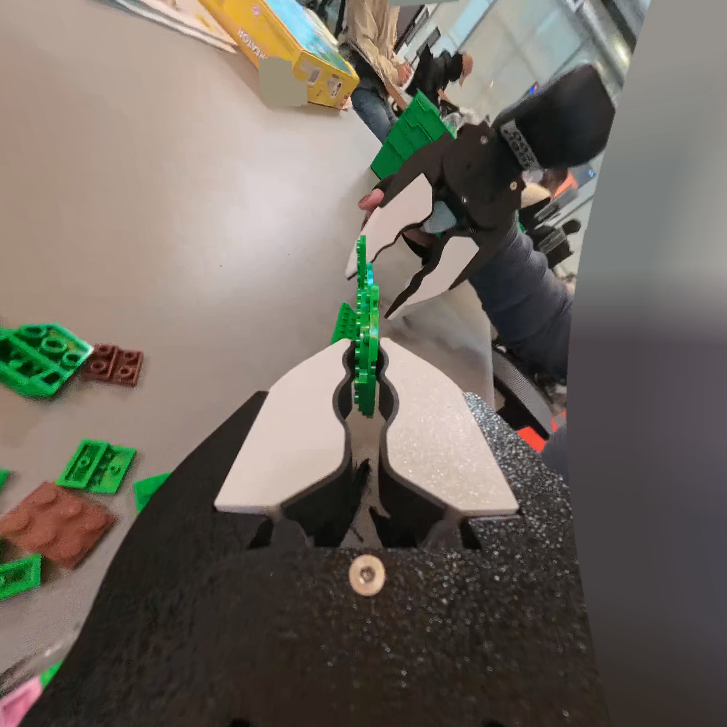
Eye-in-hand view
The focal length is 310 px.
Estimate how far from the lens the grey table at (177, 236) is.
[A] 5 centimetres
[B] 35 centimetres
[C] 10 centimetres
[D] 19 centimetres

D

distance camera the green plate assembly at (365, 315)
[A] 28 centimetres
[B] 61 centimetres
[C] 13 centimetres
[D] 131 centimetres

C

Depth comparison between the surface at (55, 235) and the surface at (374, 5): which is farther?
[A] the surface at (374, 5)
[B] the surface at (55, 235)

A

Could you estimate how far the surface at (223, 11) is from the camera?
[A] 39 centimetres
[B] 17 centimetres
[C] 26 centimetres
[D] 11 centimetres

A

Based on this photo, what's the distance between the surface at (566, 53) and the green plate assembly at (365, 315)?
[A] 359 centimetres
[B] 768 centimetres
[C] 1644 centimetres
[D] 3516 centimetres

B

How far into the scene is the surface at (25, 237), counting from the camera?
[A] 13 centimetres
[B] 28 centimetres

A

